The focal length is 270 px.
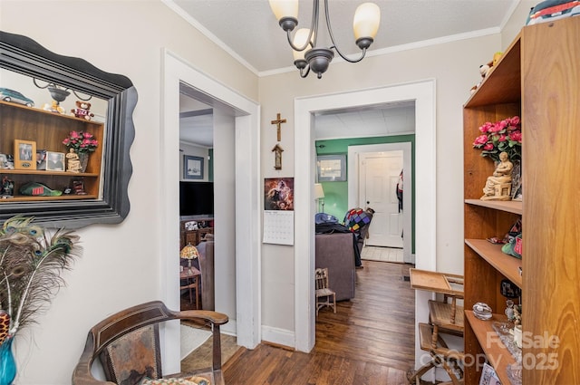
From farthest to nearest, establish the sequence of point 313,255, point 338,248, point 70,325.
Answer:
point 338,248 > point 313,255 > point 70,325

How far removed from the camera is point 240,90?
2.23 meters

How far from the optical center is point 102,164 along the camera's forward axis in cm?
122

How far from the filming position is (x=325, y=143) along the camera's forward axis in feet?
20.0

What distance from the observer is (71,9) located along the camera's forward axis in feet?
3.69

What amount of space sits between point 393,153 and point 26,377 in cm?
631

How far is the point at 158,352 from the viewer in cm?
143

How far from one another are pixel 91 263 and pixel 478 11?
249 cm

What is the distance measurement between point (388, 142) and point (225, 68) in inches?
164

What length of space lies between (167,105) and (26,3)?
638 millimetres

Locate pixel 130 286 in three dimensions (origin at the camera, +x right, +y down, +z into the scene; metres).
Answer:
(-0.80, 0.47, 1.37)

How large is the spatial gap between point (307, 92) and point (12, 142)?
1900 millimetres

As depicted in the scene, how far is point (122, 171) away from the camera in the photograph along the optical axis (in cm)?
130

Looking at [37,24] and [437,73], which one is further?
[437,73]

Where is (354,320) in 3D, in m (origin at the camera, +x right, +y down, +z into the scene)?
(0.70, 1.38, 2.93)

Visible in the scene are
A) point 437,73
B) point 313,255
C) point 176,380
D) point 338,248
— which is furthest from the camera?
point 338,248

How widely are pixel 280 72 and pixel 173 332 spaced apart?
214 cm

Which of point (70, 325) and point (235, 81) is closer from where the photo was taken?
point (70, 325)

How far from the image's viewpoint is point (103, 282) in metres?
1.25

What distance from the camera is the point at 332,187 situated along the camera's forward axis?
6.22 m

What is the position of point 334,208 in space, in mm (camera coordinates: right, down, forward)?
(1019, 371, 6184)

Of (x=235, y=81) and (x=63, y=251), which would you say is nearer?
(x=63, y=251)

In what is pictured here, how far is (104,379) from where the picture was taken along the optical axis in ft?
4.13
